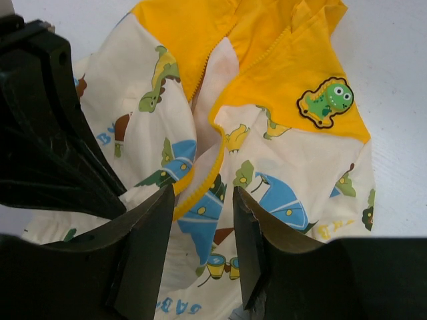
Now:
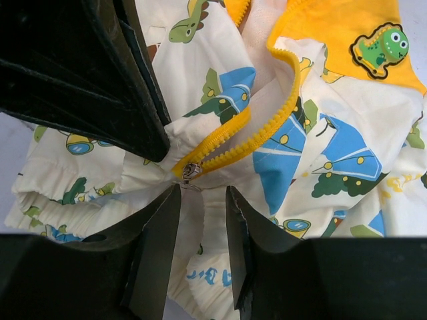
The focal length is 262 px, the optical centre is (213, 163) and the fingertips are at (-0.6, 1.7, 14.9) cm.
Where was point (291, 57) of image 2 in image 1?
[221, 132]
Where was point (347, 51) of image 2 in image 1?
[294, 105]
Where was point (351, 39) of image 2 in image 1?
[298, 94]
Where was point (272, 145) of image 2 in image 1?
[191, 216]
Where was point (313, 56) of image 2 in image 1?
[251, 121]
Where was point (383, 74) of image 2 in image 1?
[329, 124]
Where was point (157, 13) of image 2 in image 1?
[130, 86]
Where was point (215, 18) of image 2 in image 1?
[169, 94]
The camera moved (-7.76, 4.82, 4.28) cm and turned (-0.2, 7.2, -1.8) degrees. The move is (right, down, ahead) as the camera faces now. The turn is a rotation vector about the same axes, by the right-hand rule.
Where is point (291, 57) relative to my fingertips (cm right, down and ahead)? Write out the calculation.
Same point in image 1: (221, 132)
Lens distortion: small
With the camera's turn undone = (221, 132) rotated by (0.2, -7.2, 1.8) degrees = (189, 131)
Parallax in x = 189 - 291 = -102 px
Pixels from centre = 189 - 213 = -24 px
Depth = (focal length × move right - pixels from centre × move ahead) / parallax = (262 × (-7.76) - (-24) × 4.28) / (-102) = (-2033.12 - (-102.72)) / (-102) = -1930.4 / (-102) = 18.9 cm
Right of the camera = (x - centre x) × depth / focal length = (291 - 213) × 18.9 / 262 = 5.6 cm
Down from the camera = (y - centre y) × depth / focal length = (57 - 163) × 18.9 / 262 = -7.6 cm
Offset = (right, down, depth) - fingertips = (5.6, -7.6, 18.9) - (-0.6, 1.7, 14.9) = (6.2, -9.3, 4.0) cm
If I closed now, would that point be between the fingertips? no
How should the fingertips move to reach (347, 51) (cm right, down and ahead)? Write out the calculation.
Same point in image 1: (294, 105)
Lens distortion: small
With the camera's turn undone = (294, 105) rotated by (0.2, -7.2, 1.8) degrees = (261, 108)
Parallax in x = 261 - 347 = -86 px
Pixels from centre = 261 - 213 = 48 px
Depth = (focal length × move right - pixels from centre × move ahead) / parallax = (262 × (-7.76) - 48 × 4.28) / (-86) = (-2033.12 - 205.44) / (-86) = -2238.56 / (-86) = 26.0 cm
Right of the camera ≈ 13.4 cm
Down from the camera ≈ -11.3 cm
Offset = (right, down, depth) - fingertips = (13.4, -11.3, 26.0) - (-0.6, 1.7, 14.9) = (14.0, -13.0, 11.1) cm
If I closed now, would that point be between the fingertips? no
